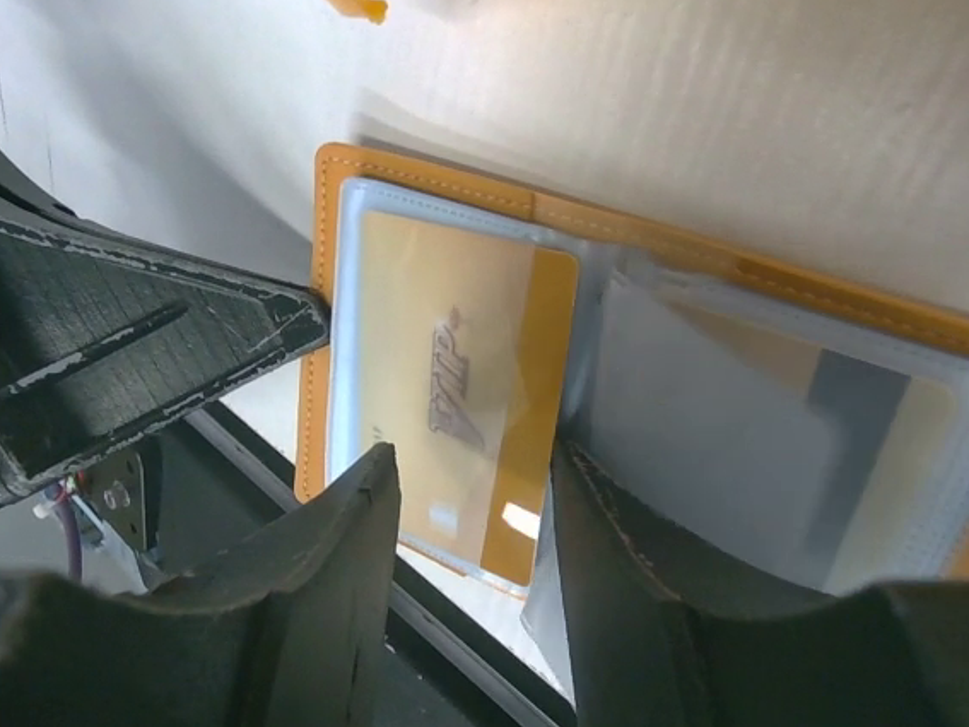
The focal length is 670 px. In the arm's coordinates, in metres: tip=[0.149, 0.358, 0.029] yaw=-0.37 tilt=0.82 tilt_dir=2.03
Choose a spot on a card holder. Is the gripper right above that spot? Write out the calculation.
Card holder: pixel (922, 354)
Going straight down, the gripper lands at: (516, 425)
Error right in the image ≈ 0.076 m
Error up in the image ≈ 0.033 m
Image right, in the arm's axes = (cos(yaw), sin(yaw)) = (cos(-0.37), sin(-0.37)) = (0.932, -0.362)
Image up, in the arm's axes = (-sin(yaw), cos(yaw)) = (0.362, 0.932)
Move = error right · image right + error up · image up = 0.076 · (0.932, -0.362) + 0.033 · (0.362, 0.932) = (0.083, 0.003) m
New position = tip + move = (0.149, 0.358) + (0.083, 0.003) = (0.232, 0.361) m
Length of the move = √(0.083² + 0.003²) = 0.083 m
Lined up (within 0.02 m)? 0.083 ≥ 0.02, so no
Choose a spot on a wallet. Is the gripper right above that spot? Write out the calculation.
Wallet: pixel (819, 423)
Going straight down, the gripper lands at: (516, 425)
Error right in the image ≈ 0.063 m
Error up in the image ≈ 0.017 m
Image right, in the arm's axes = (cos(yaw), sin(yaw)) = (cos(-0.37), sin(-0.37)) = (0.932, -0.362)
Image up, in the arm's axes = (-sin(yaw), cos(yaw)) = (0.362, 0.932)
Move = error right · image right + error up · image up = 0.063 · (0.932, -0.362) + 0.017 · (0.362, 0.932) = (0.065, -0.007) m
New position = tip + move = (0.149, 0.358) + (0.065, -0.007) = (0.214, 0.351) m
Length of the move = √(0.065² + (-0.007)²) = 0.065 m
Lined up (within 0.02 m)? 0.065 ≥ 0.02, so no
